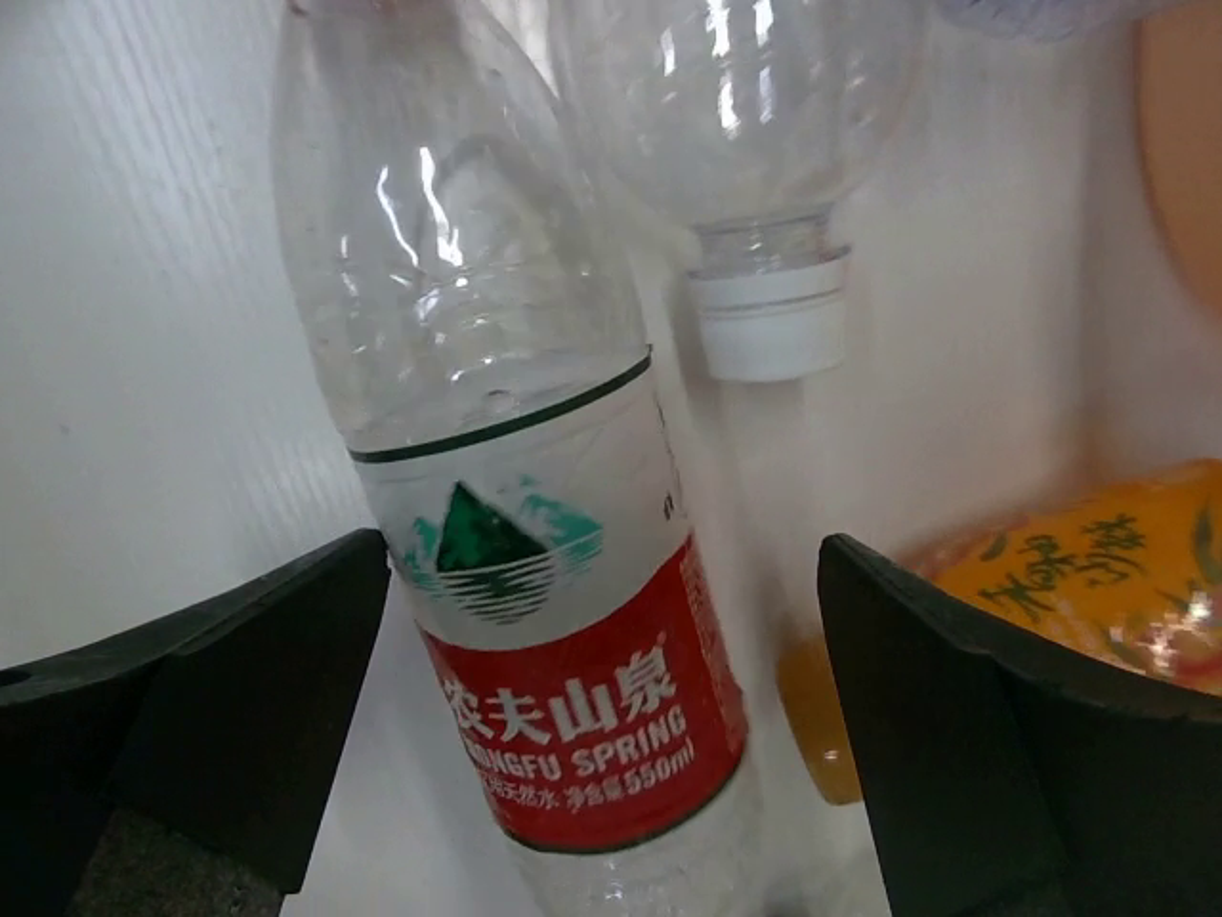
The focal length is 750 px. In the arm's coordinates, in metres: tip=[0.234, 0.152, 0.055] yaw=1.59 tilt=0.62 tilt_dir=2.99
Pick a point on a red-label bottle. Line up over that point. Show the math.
Red-label bottle: at (556, 633)
Going straight down, the gripper lands at: (598, 549)
Error right in the picture ≈ -0.009 m
Error up in the picture ≈ -0.009 m
Picture right, in the arm's axes = (cos(yaw), sin(yaw)) = (cos(1.59), sin(1.59)) = (-0.019, 1.000)
Picture up, in the arm's axes = (-sin(yaw), cos(yaw)) = (-1.000, -0.019)
Move = error right × picture right + error up × picture up = -0.009 × (-0.019, 1.000) + (-0.009) × (-1.000, -0.019) = (0.009, -0.009) m
Goal = tip + move = (0.234, 0.152) + (0.009, -0.009) = (0.243, 0.143) m
Length of the move = √(0.009² + (-0.009)²) = 0.013 m
Lined up to begin with (within 0.02 m)? 0.013 < 0.02, so yes
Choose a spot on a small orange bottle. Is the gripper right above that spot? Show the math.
Small orange bottle: at (1070, 574)
Going straight down, the gripper lands at: (598, 549)
Error right in the picture ≈ 0.104 m
Error up in the picture ≈ -0.011 m
Picture right, in the arm's axes = (cos(yaw), sin(yaw)) = (cos(1.59), sin(1.59)) = (-0.019, 1.000)
Picture up, in the arm's axes = (-sin(yaw), cos(yaw)) = (-1.000, -0.019)
Move = error right × picture right + error up × picture up = 0.104 × (-0.019, 1.000) + (-0.011) × (-1.000, -0.019) = (0.009, 0.104) m
Goal = tip + move = (0.234, 0.152) + (0.009, 0.104) = (0.243, 0.256) m
Length of the move = √(0.009² + 0.104²) = 0.104 m
Lined up (within 0.02 m)? 0.104 ≥ 0.02, so no
